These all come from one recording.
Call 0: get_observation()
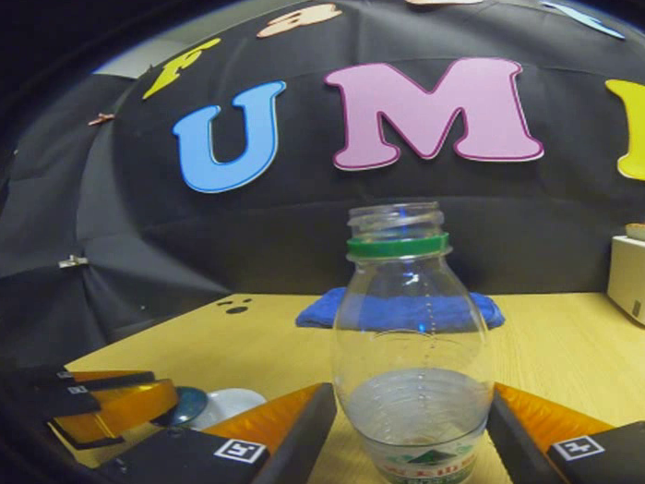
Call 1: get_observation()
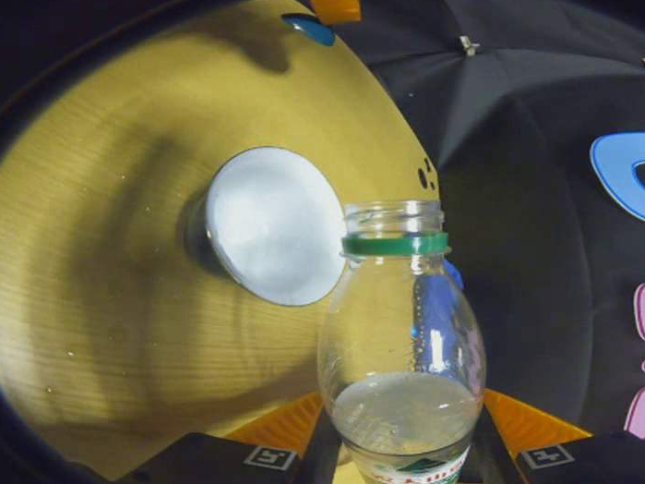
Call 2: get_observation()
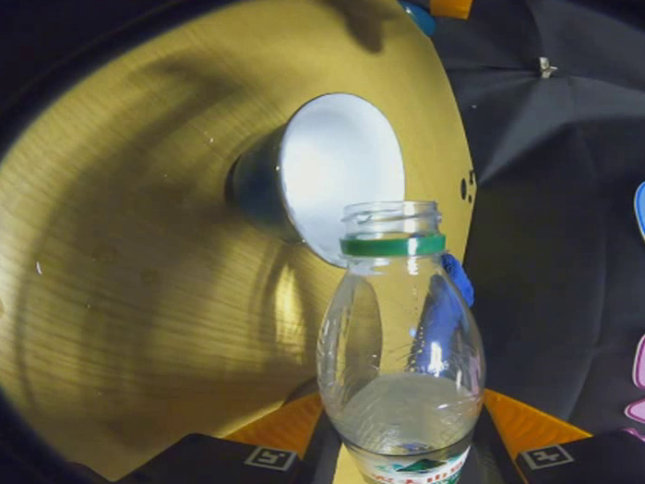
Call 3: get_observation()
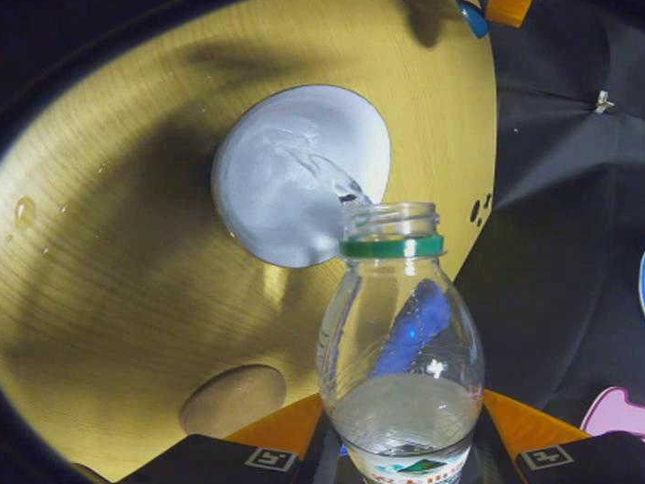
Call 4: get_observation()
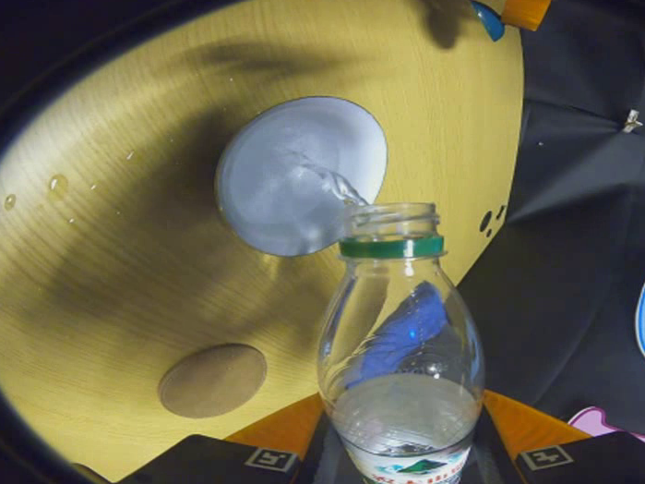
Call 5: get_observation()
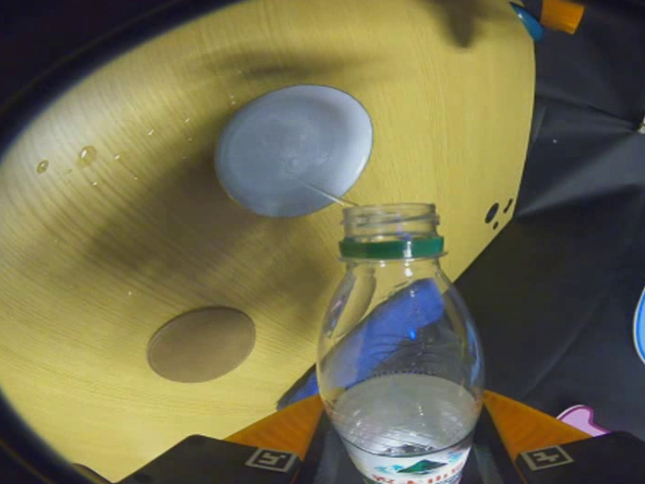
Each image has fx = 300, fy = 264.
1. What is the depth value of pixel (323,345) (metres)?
0.098 meters.
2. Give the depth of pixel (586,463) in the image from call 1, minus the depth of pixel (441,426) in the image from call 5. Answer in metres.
-0.042 meters.
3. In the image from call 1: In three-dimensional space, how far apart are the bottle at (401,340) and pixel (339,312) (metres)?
0.022 meters.
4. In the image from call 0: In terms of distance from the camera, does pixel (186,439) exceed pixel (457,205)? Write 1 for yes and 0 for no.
0
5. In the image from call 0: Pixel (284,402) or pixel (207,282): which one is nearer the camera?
Pixel (284,402).
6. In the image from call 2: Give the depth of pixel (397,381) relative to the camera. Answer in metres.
0.080 meters.
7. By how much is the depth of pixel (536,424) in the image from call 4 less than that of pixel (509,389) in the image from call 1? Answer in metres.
0.262 meters.
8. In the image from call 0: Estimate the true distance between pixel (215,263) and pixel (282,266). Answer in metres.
0.224 meters.
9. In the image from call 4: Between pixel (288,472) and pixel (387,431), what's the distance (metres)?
0.039 meters.
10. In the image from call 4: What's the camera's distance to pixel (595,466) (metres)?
0.031 meters.
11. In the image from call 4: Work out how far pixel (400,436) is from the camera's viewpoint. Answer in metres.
0.078 meters.
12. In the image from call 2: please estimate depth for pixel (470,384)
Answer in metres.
0.080 meters.
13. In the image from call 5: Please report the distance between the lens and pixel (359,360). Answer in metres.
0.086 meters.
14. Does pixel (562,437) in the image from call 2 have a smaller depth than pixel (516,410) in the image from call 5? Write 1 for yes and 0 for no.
1
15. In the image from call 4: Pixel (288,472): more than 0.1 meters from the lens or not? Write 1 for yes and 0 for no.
0
